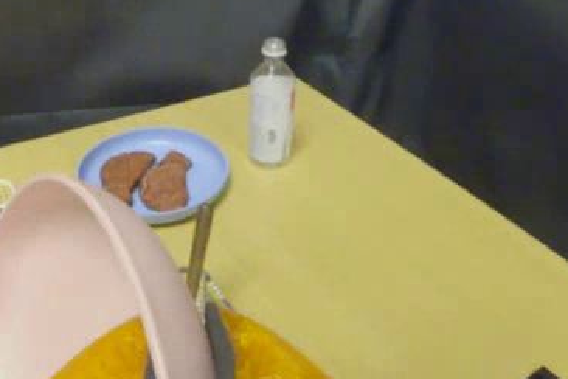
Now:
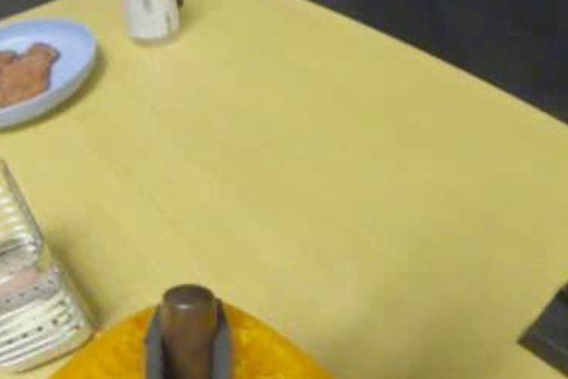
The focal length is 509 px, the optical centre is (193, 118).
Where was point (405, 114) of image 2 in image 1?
[453, 246]
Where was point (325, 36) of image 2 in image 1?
[401, 173]
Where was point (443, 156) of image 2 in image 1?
[473, 280]
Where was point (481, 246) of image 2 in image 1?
[488, 345]
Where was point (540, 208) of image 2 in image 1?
[533, 323]
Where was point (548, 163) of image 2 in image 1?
[546, 291]
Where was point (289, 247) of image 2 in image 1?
[364, 336]
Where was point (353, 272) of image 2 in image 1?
[403, 356]
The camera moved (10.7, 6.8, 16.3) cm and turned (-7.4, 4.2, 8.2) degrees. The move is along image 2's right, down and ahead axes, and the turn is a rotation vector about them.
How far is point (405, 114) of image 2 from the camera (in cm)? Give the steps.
In image 1: (453, 246)
Lens distortion: too large to triangulate
Depth by eye ≈ 44.7 cm
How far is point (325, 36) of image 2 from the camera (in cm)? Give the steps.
In image 1: (401, 173)
Lens distortion: too large to triangulate
Depth by eye ≈ 57.8 cm
